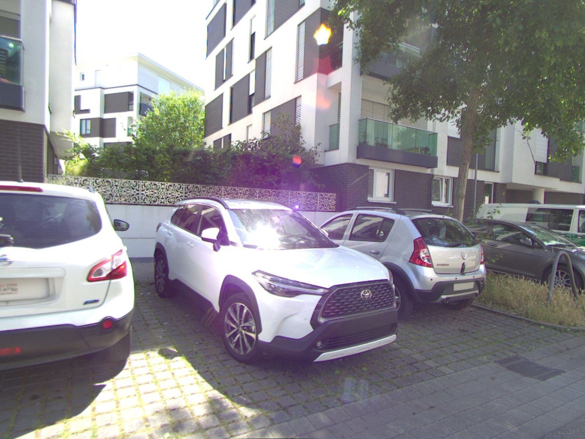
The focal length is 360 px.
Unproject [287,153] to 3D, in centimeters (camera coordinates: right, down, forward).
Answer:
(-18, -212, 1198)

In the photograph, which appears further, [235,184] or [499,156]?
[499,156]

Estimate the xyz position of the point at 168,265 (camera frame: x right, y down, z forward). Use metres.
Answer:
(-1.85, 0.65, 5.29)

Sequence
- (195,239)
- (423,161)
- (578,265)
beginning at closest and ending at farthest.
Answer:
1. (195,239)
2. (578,265)
3. (423,161)

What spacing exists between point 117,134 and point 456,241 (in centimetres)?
4531

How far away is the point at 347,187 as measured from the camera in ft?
42.5

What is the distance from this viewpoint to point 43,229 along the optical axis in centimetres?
272

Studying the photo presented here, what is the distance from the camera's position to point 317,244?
437 cm

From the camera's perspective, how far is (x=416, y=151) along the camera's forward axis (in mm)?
13988

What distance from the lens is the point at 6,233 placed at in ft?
8.05

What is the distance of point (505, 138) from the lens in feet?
57.8

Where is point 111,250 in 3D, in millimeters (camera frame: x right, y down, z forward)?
(-1516, 252, 2956)

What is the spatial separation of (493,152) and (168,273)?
689 inches

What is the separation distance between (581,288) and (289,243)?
6679 mm

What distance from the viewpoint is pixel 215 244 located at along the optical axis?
418cm

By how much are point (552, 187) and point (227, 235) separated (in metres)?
23.1

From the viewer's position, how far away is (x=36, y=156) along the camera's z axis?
8.01m

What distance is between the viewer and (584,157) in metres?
23.9

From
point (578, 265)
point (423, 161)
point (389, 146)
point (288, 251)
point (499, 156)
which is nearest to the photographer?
point (288, 251)

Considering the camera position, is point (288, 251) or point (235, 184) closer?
point (288, 251)

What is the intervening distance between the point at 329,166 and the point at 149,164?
6520 millimetres

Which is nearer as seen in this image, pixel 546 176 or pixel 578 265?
pixel 578 265

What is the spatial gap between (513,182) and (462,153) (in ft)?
43.1
